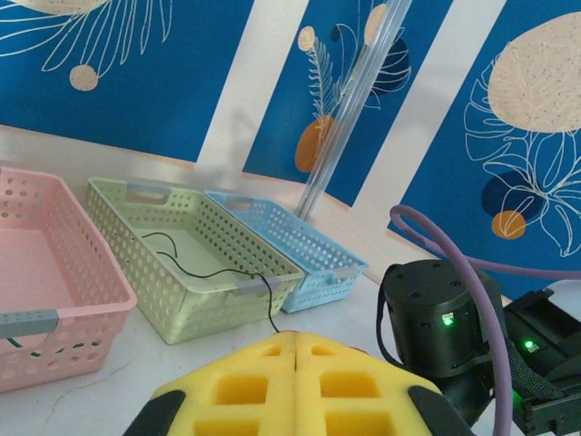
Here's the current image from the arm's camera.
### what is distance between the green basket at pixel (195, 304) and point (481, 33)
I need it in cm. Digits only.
82.1

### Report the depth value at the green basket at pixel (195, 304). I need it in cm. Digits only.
38.3

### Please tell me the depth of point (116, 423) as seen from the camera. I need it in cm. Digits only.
29.0

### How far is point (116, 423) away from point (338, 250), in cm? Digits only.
50.7

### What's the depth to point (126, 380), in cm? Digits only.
33.1

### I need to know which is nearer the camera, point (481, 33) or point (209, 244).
point (209, 244)

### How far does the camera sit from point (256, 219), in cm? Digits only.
82.4

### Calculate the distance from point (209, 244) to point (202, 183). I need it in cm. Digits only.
14.9

